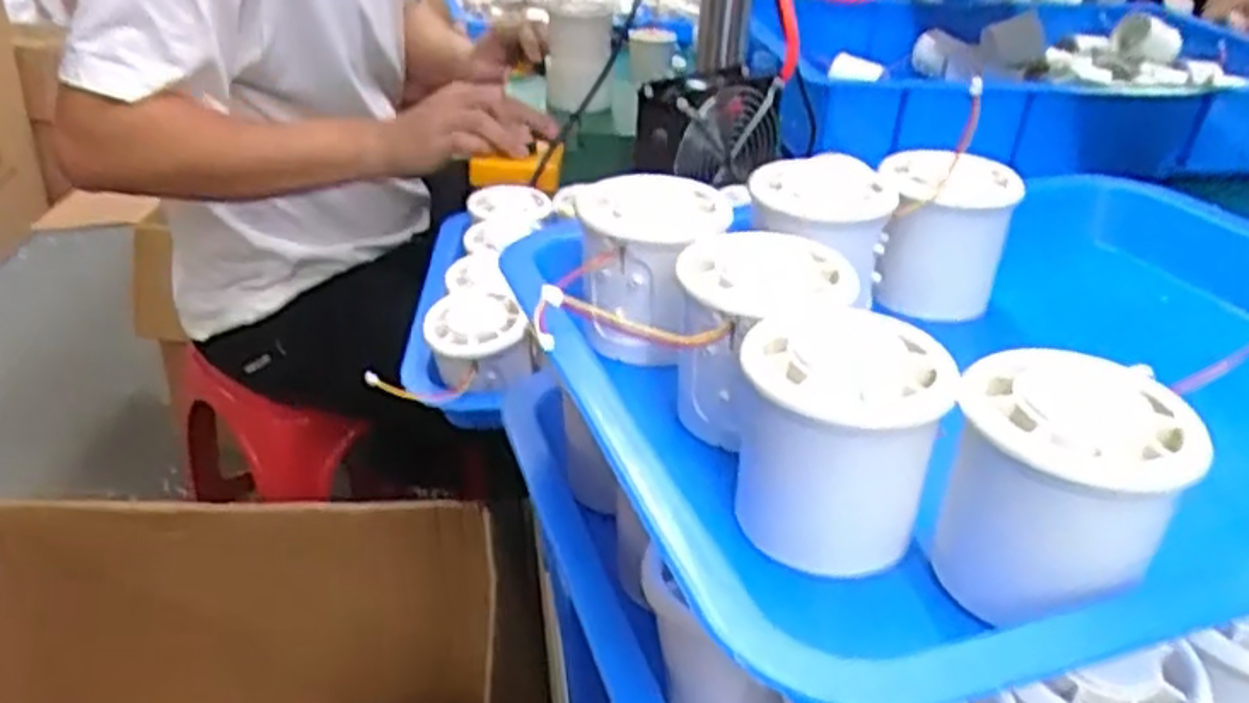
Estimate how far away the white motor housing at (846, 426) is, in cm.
27.6
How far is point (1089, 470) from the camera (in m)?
0.23
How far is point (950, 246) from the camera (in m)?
0.39
